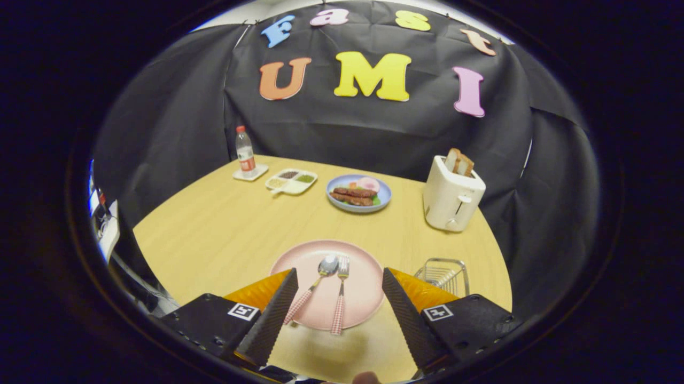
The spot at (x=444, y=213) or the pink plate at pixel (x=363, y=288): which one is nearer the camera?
The pink plate at pixel (x=363, y=288), I think.
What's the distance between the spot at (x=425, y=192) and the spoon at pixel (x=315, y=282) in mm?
Estimated: 471 millimeters.
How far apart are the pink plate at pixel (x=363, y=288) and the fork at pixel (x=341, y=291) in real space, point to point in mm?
It's about 39 millimeters.
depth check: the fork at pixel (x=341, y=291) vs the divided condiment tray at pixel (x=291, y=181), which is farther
The divided condiment tray is further away.
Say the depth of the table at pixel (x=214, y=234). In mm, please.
Around 318 millimeters.
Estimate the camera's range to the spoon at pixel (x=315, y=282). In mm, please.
Depth: 259 millimeters.
